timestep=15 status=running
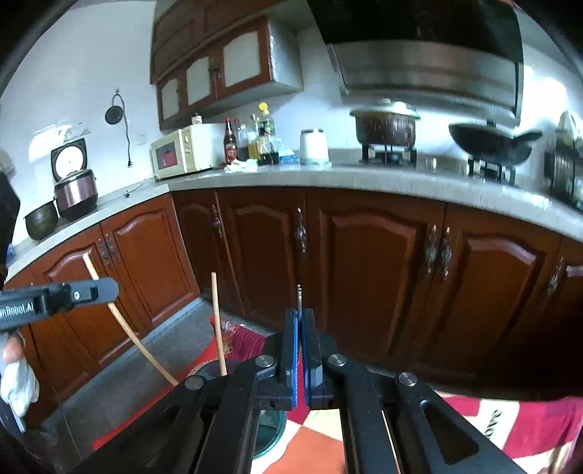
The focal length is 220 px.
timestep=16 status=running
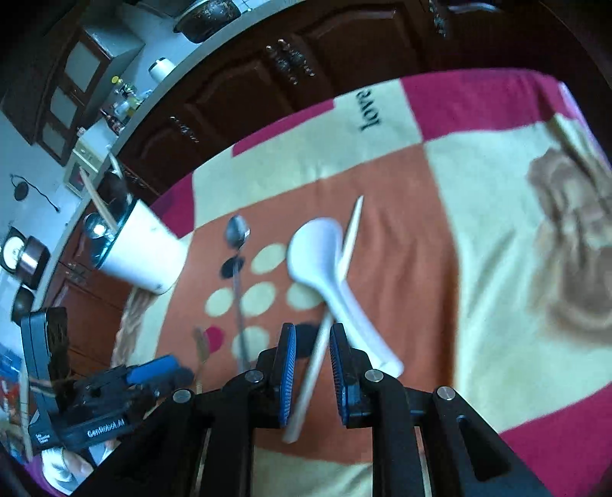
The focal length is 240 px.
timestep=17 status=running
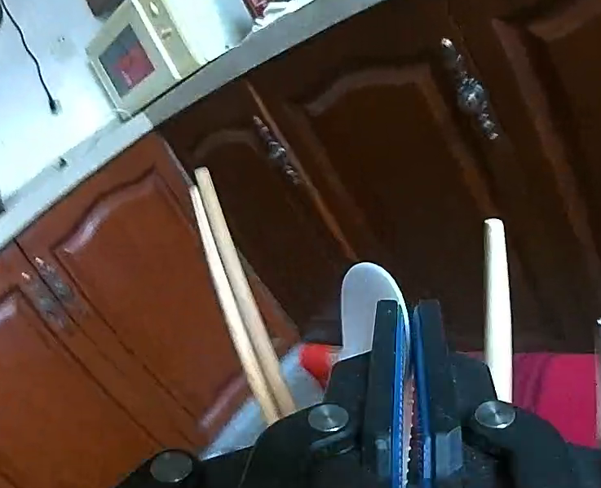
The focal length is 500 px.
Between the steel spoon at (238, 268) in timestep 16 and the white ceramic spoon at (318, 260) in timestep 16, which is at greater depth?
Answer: The steel spoon is deeper.
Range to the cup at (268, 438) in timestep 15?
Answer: It's 0.181 m away.
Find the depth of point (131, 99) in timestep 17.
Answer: 1.457 m from the camera.
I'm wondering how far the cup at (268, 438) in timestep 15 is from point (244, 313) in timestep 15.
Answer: 1.004 m or so.
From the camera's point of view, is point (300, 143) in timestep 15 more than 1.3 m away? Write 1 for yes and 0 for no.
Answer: 0
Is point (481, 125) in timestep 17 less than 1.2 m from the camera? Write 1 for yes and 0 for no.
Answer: 1
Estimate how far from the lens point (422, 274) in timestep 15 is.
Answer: Roughly 0.558 m from the viewpoint.
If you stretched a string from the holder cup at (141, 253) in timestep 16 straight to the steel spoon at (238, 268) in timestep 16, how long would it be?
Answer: Looks like 0.144 m.
